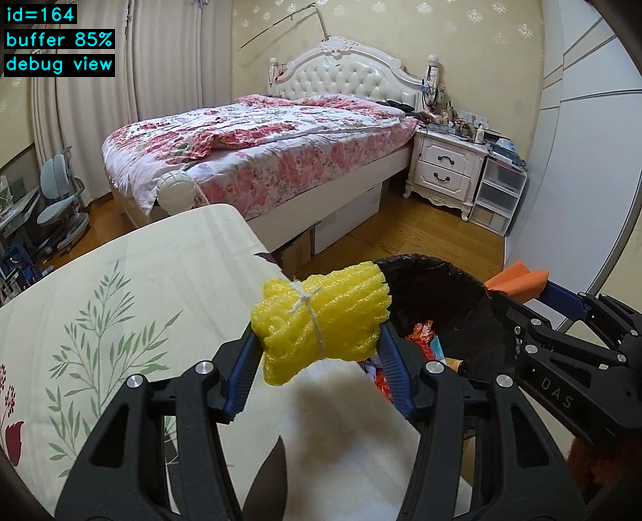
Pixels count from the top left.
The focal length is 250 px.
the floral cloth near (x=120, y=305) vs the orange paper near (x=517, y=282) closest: the orange paper
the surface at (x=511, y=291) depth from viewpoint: 12.9 cm
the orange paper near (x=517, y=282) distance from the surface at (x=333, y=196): 95.3 cm
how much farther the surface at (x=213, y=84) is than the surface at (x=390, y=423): 212.3 cm
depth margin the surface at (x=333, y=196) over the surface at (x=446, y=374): 97.0 cm
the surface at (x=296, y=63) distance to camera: 202.2 cm
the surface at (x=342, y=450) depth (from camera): 11.8 cm
